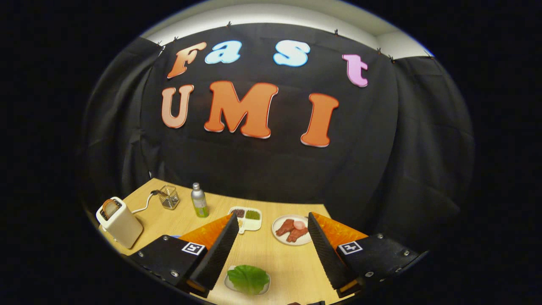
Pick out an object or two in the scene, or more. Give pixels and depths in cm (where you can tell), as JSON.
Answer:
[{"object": "white divided dish", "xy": [248, 219], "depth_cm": 55.2}, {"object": "round plate", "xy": [292, 230], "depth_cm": 50.6}, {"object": "pale wooden worktop", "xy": [279, 258], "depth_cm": 35.9}, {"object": "metal bottle", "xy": [198, 201], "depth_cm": 48.4}, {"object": "white cord", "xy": [147, 201]}, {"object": "small light tray", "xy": [230, 286]}]

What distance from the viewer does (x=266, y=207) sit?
0.67m

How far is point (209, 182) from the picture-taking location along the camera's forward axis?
792mm

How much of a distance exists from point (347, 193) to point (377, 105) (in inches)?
25.92

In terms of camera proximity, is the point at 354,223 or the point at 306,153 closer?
the point at 306,153

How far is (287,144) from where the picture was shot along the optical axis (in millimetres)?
677

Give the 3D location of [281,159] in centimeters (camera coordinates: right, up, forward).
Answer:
(3.5, -0.7, 70.2)

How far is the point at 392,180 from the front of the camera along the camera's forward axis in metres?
0.66

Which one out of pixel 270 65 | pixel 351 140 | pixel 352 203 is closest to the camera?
pixel 270 65

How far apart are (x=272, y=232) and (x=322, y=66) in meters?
0.95

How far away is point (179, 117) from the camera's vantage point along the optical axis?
2.181ft

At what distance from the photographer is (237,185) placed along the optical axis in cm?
77.5

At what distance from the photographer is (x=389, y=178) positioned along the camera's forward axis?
681 millimetres

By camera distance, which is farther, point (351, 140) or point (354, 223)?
point (354, 223)

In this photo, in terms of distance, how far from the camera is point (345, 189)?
0.76 m

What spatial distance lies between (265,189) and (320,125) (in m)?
0.50

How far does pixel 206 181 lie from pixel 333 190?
0.79 meters

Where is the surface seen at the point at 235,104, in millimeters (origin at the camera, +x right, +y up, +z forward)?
(-195, 302, 620)
